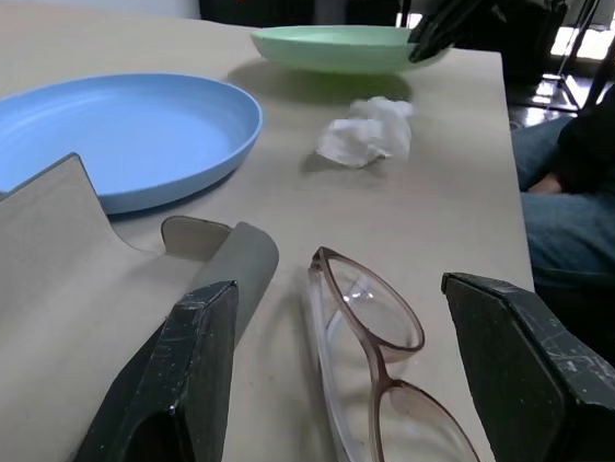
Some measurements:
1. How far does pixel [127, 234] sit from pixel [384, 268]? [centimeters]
12.9
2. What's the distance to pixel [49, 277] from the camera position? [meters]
0.173
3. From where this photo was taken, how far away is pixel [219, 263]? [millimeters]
162
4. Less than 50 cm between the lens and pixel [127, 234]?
yep
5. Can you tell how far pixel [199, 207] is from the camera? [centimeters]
23.9
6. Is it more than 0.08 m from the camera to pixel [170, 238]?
yep
